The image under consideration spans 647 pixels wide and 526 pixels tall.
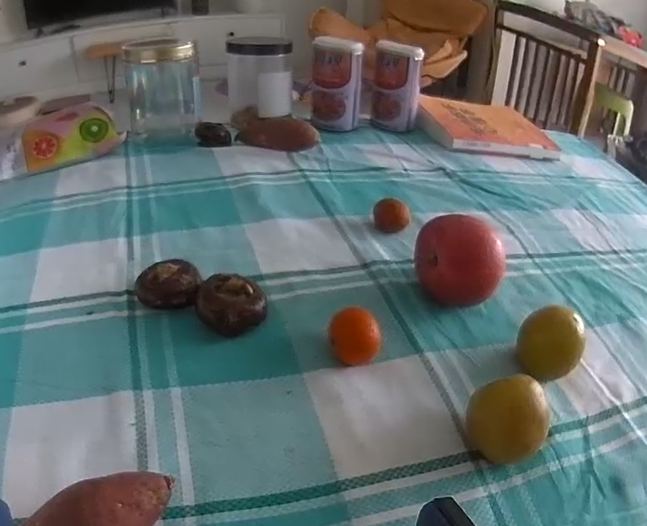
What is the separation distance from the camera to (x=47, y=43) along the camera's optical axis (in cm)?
225.0

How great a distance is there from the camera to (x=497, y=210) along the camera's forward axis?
0.507 metres

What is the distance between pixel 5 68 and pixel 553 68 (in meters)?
2.844

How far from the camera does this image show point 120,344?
0.951 ft

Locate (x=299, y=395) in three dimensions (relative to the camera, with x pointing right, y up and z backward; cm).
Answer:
(-1.3, -7.6, -27.5)

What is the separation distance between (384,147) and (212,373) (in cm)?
41.9

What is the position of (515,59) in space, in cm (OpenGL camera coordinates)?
(101.2, 105.1, -221.4)

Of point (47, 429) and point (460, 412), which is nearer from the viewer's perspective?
point (47, 429)

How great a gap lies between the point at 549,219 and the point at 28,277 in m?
0.519

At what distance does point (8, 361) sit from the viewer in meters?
0.265

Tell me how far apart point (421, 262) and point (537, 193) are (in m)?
0.298

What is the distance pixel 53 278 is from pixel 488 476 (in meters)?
0.335

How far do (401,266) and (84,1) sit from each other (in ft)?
9.239

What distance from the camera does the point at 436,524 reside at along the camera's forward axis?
102mm

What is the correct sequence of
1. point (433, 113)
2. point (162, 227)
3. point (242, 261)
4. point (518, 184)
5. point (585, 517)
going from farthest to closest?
point (433, 113)
point (518, 184)
point (162, 227)
point (242, 261)
point (585, 517)

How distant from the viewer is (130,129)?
60.1 centimetres

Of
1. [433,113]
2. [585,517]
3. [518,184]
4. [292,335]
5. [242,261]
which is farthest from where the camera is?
[433,113]

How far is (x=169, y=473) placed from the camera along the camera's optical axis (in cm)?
22.1

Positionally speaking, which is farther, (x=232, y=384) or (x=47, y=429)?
(x=232, y=384)

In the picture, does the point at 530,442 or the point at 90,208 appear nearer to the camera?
the point at 530,442

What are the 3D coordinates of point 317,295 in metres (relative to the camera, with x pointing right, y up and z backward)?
(-0.004, -0.023, -0.351)

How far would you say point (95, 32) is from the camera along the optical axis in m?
2.323

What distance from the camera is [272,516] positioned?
8.30 inches
